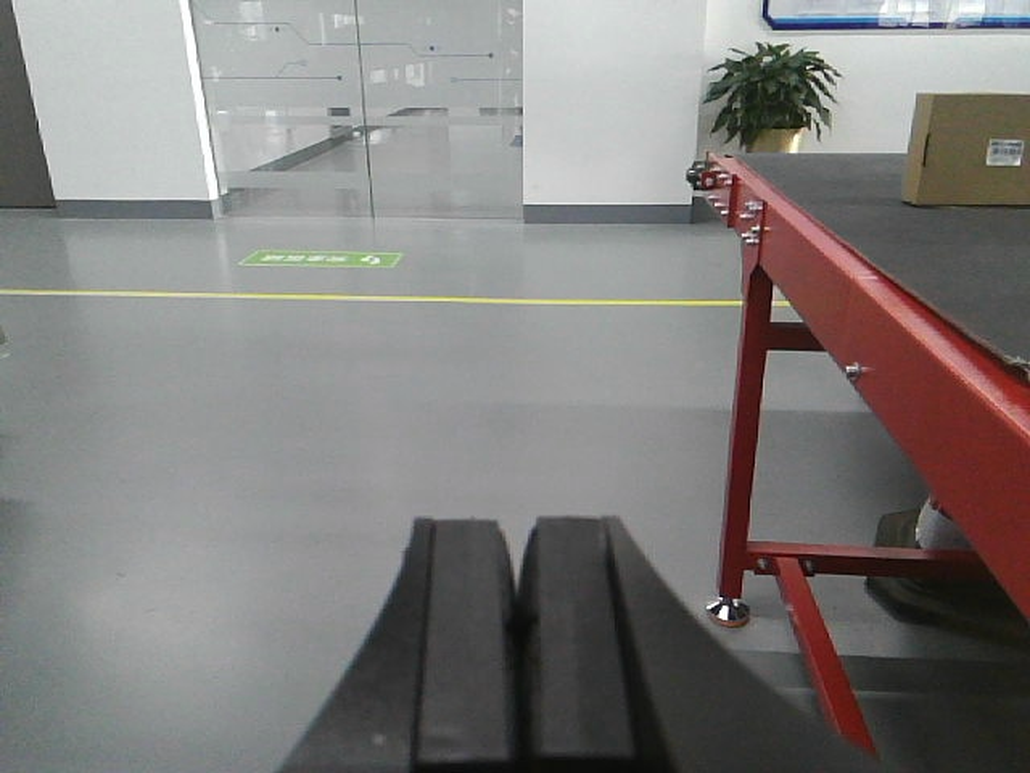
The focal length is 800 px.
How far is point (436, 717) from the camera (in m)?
0.08
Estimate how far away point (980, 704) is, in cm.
128.1
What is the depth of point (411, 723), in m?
0.08
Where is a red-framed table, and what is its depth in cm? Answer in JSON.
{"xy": [837, 308], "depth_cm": 87.7}
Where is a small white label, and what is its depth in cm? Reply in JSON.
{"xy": [1006, 153], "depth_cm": 112.6}
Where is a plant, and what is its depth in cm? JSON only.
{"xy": [771, 89], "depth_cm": 394.3}
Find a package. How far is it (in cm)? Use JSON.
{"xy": [969, 148], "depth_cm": 113.7}
